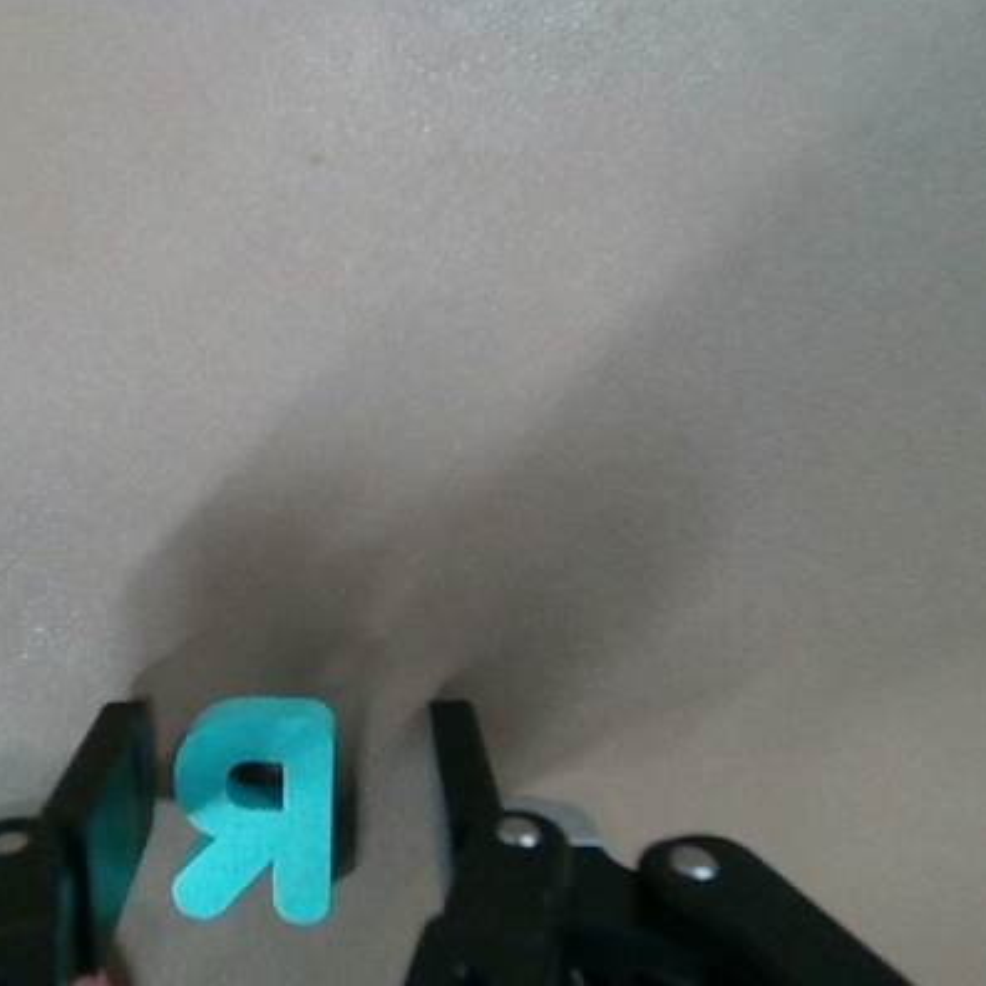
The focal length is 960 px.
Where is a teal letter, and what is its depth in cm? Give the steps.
Position in the image: (254, 825)
Opposite edges: (251, 882), (255, 698)
Apparent size = √((255 - 251)² + (882 - 698)²) = 184 px
Real size ≈ 2.9 cm
Distance = focal length · real size / apparent size = 960 · 2.9 / 184 = 15.1 cm
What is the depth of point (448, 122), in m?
0.147
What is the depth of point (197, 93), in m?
0.149
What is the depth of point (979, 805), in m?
0.151
